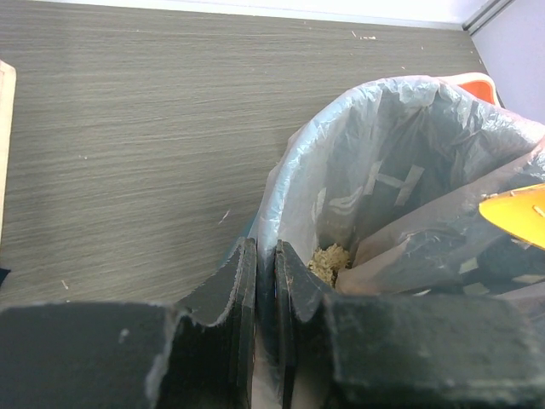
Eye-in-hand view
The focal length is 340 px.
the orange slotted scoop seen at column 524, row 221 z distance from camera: 20 centimetres
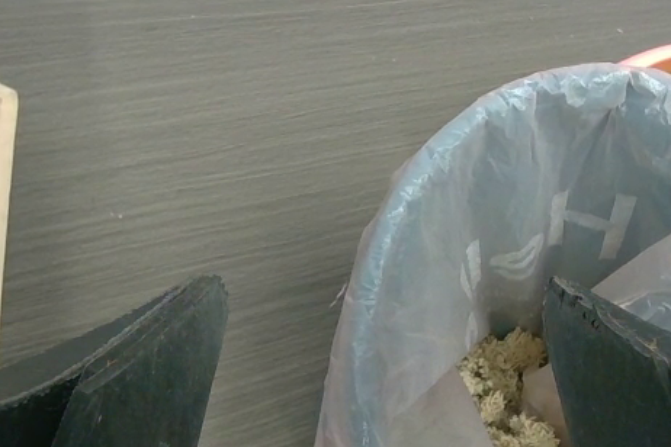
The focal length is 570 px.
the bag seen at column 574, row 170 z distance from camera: 25 centimetres
